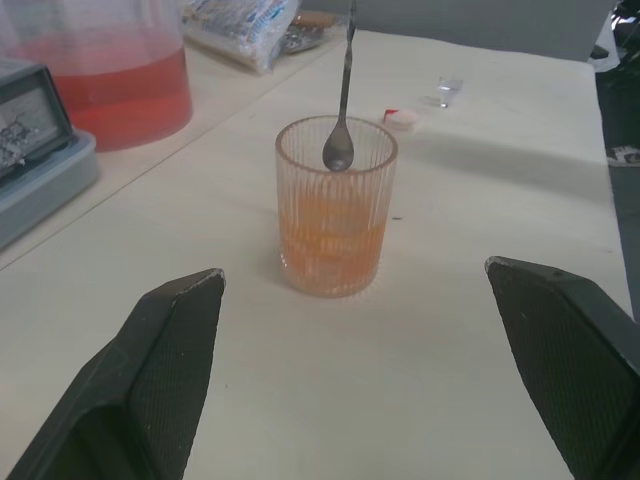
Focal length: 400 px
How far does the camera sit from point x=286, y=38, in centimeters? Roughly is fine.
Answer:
about 59 centimeters
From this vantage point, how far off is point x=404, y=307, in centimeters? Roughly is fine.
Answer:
about 24 centimeters
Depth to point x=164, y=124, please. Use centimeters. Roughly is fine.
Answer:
about 40 centimeters
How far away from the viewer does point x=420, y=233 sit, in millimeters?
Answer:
about 297 millimeters
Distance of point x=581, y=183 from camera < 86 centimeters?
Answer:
yes
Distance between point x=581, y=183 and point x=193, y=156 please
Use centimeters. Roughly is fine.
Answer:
about 36 centimeters
